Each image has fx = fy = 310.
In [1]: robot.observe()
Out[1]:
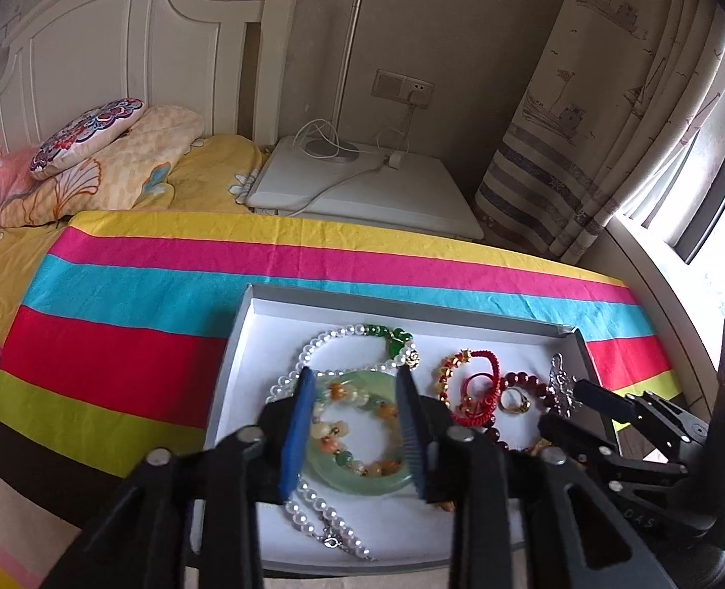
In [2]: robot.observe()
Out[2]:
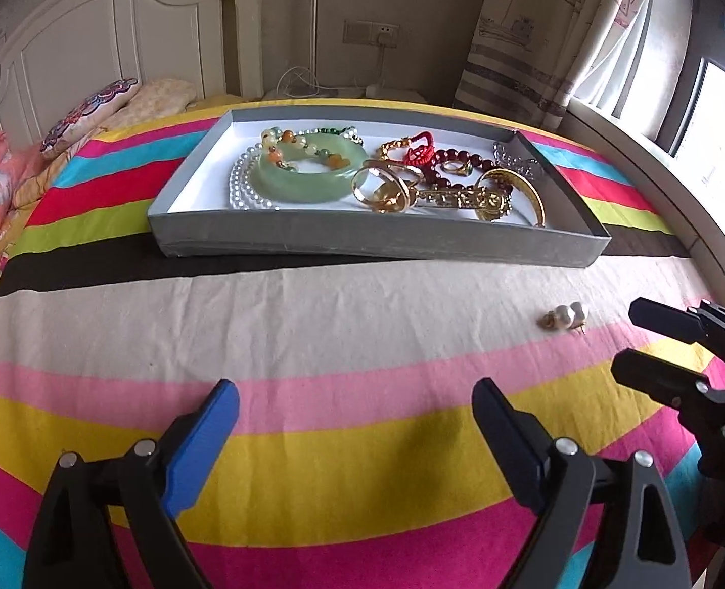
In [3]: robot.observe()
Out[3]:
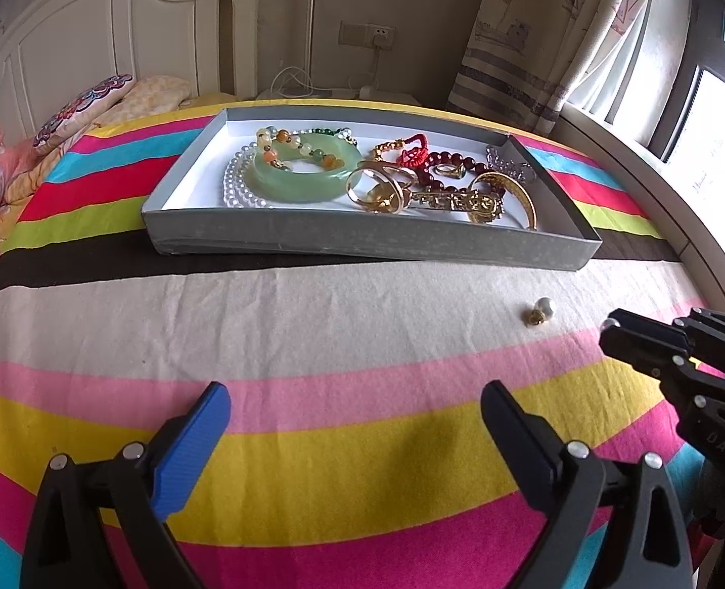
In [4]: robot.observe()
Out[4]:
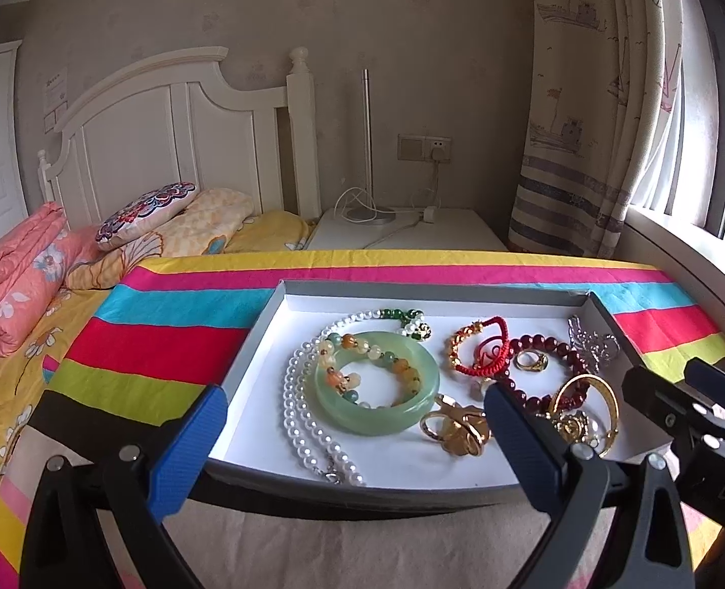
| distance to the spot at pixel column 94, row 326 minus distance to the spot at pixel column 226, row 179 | -70 cm. |
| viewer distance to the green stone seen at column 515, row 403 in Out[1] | 21 cm. |
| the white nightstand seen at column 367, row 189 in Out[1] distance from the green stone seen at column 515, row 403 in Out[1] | 57 cm. |
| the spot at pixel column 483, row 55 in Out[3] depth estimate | 58 cm. |
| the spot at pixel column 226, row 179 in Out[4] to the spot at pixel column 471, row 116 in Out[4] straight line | 84 cm. |
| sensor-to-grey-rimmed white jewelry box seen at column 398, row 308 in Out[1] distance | 22 cm. |
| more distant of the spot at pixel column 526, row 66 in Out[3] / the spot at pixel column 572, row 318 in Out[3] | The spot at pixel column 526, row 66 in Out[3]. |
